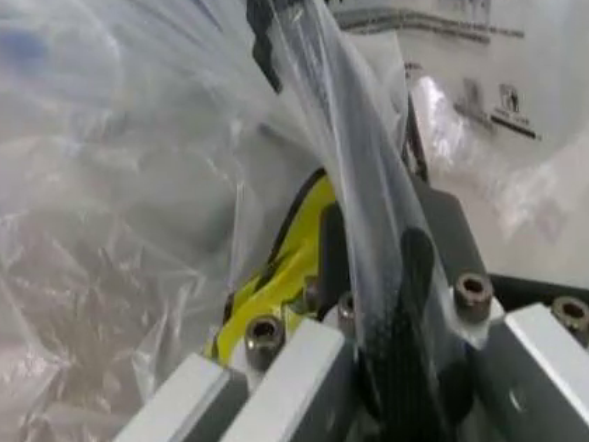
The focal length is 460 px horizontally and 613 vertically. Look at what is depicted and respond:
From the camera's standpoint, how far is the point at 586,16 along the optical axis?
22.8 cm

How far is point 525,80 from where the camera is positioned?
0.284 m

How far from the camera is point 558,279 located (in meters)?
0.452

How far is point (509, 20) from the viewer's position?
273 millimetres

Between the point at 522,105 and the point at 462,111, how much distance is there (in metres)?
0.063

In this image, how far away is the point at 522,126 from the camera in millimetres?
302

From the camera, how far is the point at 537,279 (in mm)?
460

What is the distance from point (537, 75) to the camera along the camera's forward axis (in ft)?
0.892

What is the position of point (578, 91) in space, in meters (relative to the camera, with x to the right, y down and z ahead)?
(0.166, -0.056, 0.250)

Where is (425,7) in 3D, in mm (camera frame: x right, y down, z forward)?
(102, -124, 339)

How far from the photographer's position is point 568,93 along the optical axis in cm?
25.7

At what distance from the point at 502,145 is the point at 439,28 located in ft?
0.268

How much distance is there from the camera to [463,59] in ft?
1.079

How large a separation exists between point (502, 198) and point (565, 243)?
0.492ft

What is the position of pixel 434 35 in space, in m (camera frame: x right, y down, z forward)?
(0.110, -0.109, 0.345)

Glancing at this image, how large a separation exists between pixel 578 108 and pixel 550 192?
48 mm

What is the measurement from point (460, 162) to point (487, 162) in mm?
25

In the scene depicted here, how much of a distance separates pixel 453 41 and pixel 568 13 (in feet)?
0.332
